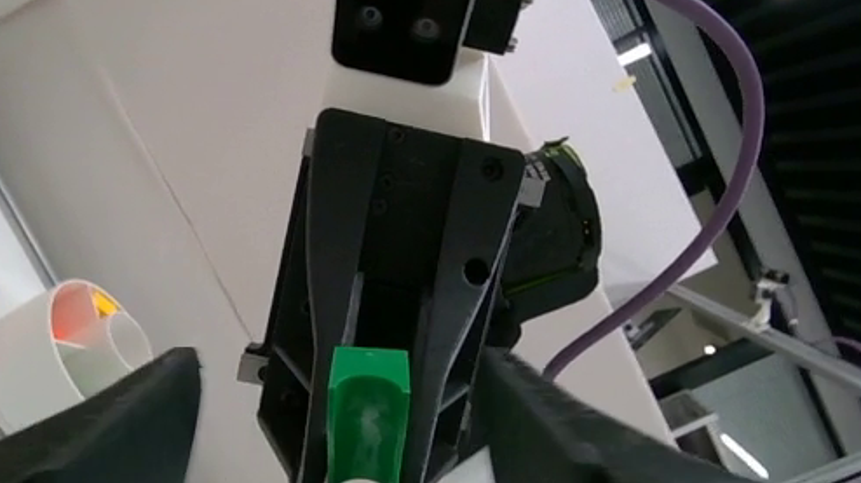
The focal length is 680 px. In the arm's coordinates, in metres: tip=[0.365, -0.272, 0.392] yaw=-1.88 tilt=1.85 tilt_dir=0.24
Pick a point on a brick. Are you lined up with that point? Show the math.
Brick: at (366, 417)
Going straight down, the gripper lands at: (335, 361)
Gap right in the image: about 0.011 m
Gap up in the image: about -0.009 m
Image right, in the arm's axes = (cos(yaw), sin(yaw)) = (cos(-1.88), sin(-1.88)) = (-0.304, -0.953)
Image up, in the arm's axes = (-sin(yaw), cos(yaw)) = (0.953, -0.304)
Move = gap right * image right + gap up * image up = 0.011 * (-0.304, -0.953) + (-0.009) * (0.953, -0.304) = (-0.012, -0.008) m
New position = tip + move = (0.365, -0.272) + (-0.012, -0.008) = (0.353, -0.280) m
Length of the move = sqrt((-0.012)^2 + (-0.008)^2) = 0.014 m
Lined up (within 0.02 m)? 0.014 < 0.02, so yes
